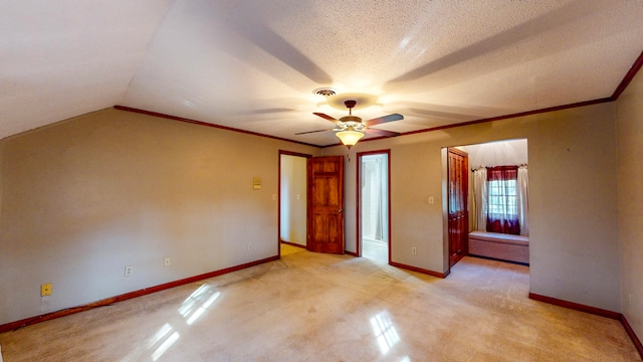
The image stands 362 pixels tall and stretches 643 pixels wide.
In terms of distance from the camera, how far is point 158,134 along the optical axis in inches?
136

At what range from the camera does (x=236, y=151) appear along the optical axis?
4336 mm

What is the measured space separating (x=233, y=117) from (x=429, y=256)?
3750mm

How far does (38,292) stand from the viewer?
2.62 meters

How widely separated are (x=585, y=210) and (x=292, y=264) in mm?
4103

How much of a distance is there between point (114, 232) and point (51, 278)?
658 millimetres

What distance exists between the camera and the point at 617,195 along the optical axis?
2750 mm

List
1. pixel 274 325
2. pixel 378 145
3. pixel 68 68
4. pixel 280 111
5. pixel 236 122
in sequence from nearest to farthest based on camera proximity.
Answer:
1. pixel 68 68
2. pixel 274 325
3. pixel 280 111
4. pixel 236 122
5. pixel 378 145

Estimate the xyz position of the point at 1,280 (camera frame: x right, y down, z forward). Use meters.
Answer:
(-3.11, 0.96, 2.45)

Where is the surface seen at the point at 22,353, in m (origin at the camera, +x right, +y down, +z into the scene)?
(-2.52, 1.45, 2.12)

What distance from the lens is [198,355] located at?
2.13m

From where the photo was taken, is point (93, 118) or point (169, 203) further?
point (169, 203)

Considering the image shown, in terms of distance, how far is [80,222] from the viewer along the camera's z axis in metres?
2.88

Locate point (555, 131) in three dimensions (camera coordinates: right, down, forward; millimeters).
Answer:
(2884, -614, 3117)

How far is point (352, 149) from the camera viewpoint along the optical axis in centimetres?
531

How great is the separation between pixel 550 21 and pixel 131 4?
237cm

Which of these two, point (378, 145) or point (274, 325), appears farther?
point (378, 145)

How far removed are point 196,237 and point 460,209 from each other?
479 centimetres

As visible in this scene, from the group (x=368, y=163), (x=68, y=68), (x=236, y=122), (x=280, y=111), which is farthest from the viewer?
(x=368, y=163)

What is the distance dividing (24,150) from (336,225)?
4544mm

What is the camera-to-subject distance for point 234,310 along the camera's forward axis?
290 centimetres

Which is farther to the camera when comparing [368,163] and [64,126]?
[368,163]

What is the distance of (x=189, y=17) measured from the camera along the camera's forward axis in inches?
58.3
